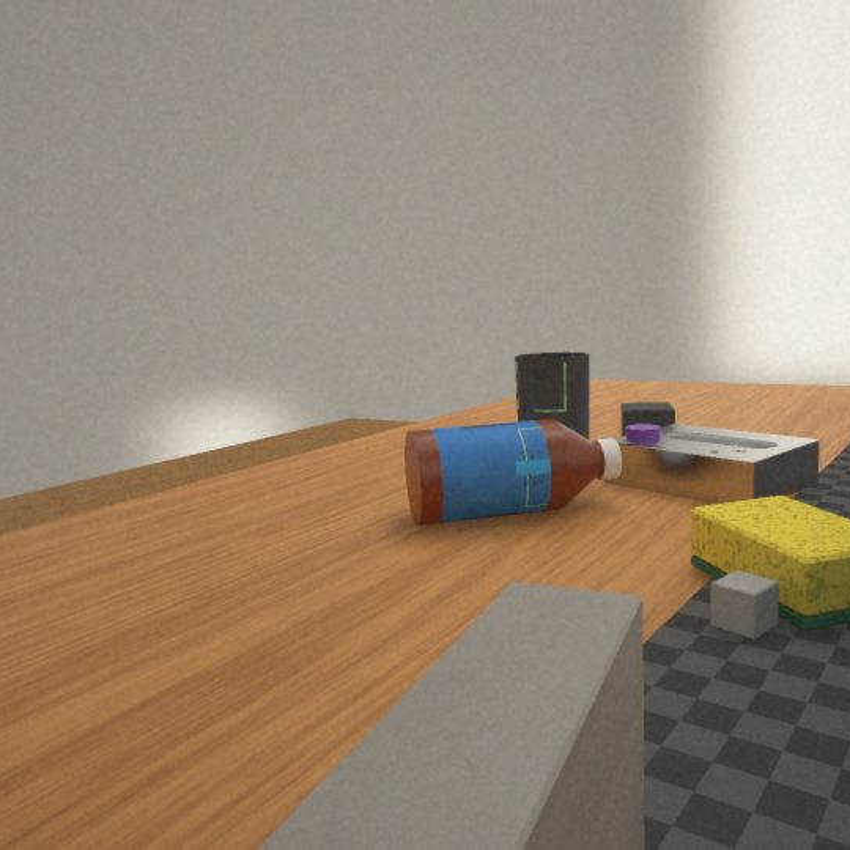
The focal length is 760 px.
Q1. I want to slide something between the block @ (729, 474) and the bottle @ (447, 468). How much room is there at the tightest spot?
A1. Approximately 0.034 m.

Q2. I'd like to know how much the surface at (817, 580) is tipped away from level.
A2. Approximately 90°.

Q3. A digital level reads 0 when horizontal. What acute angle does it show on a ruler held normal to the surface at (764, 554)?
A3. Approximately 1°.

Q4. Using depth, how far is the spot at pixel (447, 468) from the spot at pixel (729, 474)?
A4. Approximately 0.204 m.

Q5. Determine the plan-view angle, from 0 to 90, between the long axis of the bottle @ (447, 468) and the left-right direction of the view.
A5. Approximately 10°.

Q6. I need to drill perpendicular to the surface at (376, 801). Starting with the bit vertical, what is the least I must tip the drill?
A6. Approximately 0°.

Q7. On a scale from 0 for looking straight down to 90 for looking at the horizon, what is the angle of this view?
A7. Approximately 81°.

